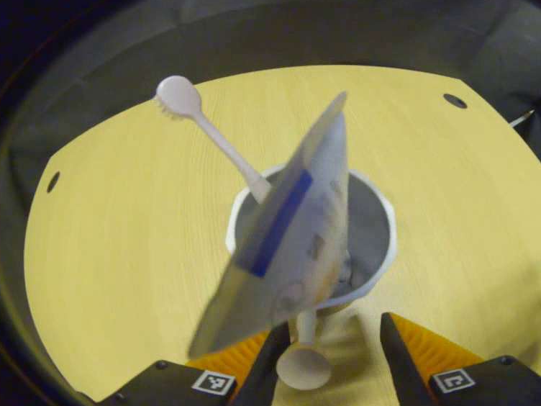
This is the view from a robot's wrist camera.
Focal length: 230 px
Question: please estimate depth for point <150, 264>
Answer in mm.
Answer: Estimated at 238 mm.

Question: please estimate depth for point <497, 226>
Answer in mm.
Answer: Estimated at 192 mm.

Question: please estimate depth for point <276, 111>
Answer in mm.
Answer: Estimated at 340 mm.

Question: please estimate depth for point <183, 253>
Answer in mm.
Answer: Estimated at 238 mm.

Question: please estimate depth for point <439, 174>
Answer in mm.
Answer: Estimated at 245 mm.

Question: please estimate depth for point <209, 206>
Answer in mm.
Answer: Estimated at 263 mm.

